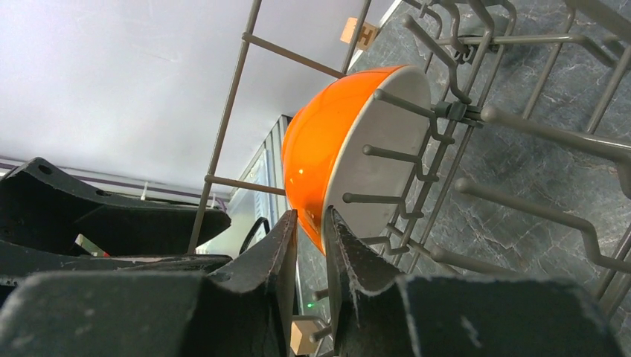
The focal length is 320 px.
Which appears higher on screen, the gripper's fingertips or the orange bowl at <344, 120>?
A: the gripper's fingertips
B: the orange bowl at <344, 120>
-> B
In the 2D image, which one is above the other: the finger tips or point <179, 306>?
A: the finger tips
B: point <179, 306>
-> A
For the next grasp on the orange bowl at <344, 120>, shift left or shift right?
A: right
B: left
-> A
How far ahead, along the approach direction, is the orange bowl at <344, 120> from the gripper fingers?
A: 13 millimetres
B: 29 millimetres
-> B
